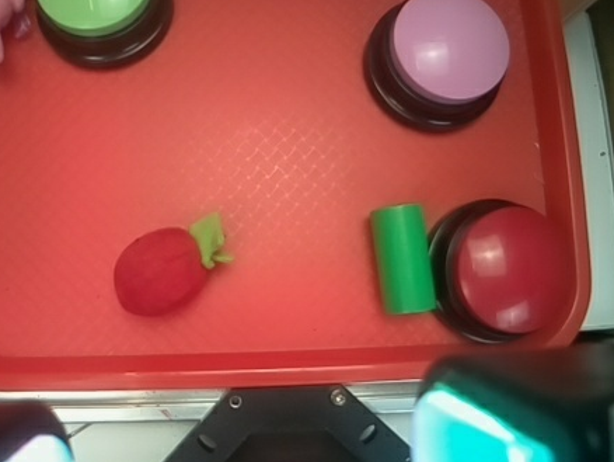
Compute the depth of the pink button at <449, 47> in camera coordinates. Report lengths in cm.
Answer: Around 28.8cm.
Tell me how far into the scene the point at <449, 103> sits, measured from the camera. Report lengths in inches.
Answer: Around 11.4in.
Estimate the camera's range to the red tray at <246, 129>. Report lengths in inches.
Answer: Around 11.7in.
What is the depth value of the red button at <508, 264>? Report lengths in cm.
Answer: Around 26.7cm.
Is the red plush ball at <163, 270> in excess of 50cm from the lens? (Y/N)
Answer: N.
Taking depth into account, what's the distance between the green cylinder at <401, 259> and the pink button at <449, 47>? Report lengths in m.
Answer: Around 0.130m.
